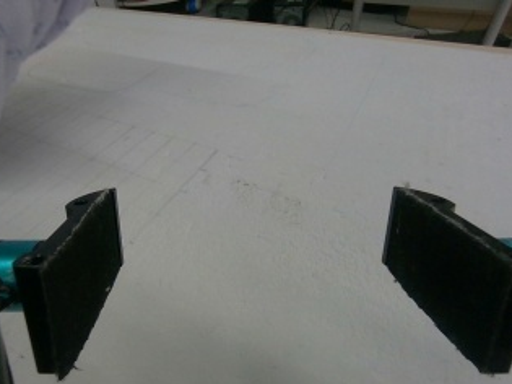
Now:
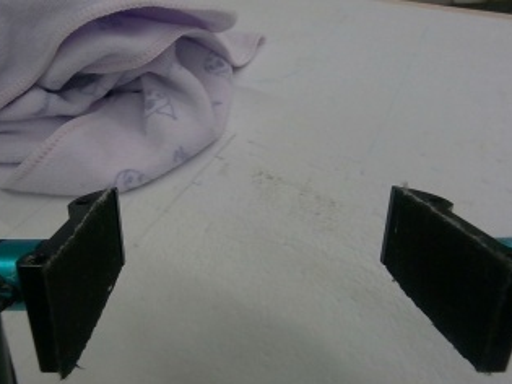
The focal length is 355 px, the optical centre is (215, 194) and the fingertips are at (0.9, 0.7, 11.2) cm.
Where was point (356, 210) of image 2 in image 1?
[319, 208]
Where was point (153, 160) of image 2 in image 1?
[145, 171]
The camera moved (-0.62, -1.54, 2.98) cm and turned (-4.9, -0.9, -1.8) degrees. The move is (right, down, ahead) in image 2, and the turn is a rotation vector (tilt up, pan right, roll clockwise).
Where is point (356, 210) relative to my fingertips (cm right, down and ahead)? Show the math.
In image 1: (319, 208)
Lens distortion: small
Without the rotation = (319, 208) rotated by (4.9, 0.9, 1.8) degrees = (325, 181)
Parallax in x = 325 - 356 = -31 px
Pixels from centre = 325 - 215 = 110 px
Depth = (focal length * move right - pixels from centre * move ahead) / parallax = (355 * (-0.62) - 110 * 2.98) / (-31) = (-220.1 - 327.8) / (-31) = -547.9 / (-31) = 17.7 cm
Right of the camera = (x - centre x) * depth / focal length = (356 - 215) * 17.7 / 355 = 7.0 cm
Down from the camera = (y - centre y) * depth / focal length = (210 - 194) * 17.7 / 355 = 0.8 cm
Offset = (right, down, depth) - fingertips = (7.0, 0.8, 17.7) - (0.9, 0.7, 11.2) = (6.1, 0.1, 6.5) cm
Between the fingers? no
